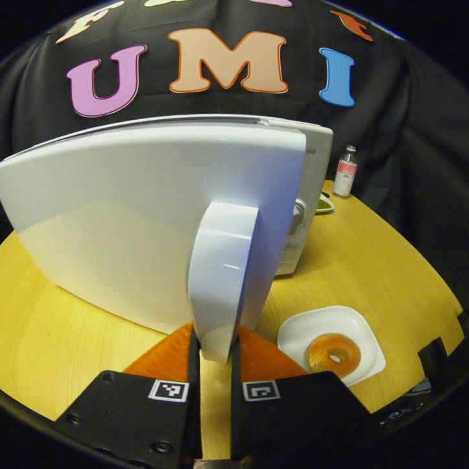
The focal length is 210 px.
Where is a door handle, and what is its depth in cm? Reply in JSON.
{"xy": [224, 273], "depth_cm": 6.6}
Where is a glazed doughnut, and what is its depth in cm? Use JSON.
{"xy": [333, 354], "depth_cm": 17.3}
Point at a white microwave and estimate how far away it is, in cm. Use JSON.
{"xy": [315, 169], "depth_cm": 18.8}
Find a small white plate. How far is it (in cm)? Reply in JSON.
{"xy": [359, 326], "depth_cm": 20.9}
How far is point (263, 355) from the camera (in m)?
0.09
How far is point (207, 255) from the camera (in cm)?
6.7
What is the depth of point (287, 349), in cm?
20.2
